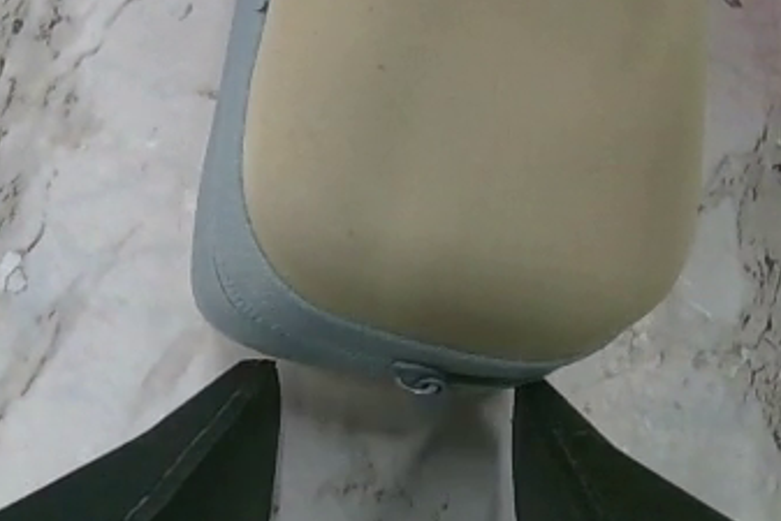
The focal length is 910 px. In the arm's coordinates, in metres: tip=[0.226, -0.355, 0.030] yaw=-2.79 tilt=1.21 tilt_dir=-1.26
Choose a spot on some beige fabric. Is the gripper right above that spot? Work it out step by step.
Beige fabric: pixel (473, 130)
Where the gripper would land: (386, 400)
Offset right in the image ≈ 0.009 m
Offset up in the image ≈ 0.027 m
Image right, in the arm's axes = (cos(yaw), sin(yaw)) = (cos(-2.79), sin(-2.79)) = (-0.939, -0.344)
Image up, in the arm's axes = (-sin(yaw), cos(yaw)) = (0.344, -0.939)
Move = offset right × image right + offset up × image up = 0.009 × (-0.939, -0.344) + 0.027 × (0.344, -0.939) = (0.001, -0.028) m
New position = tip + move = (0.226, -0.355) + (0.001, -0.028) = (0.227, -0.383) m
Distance to move = √(0.001² + (-0.028)²) = 0.028 m
Lined up (within 0.02 m)? 0.028 ≥ 0.02, so no
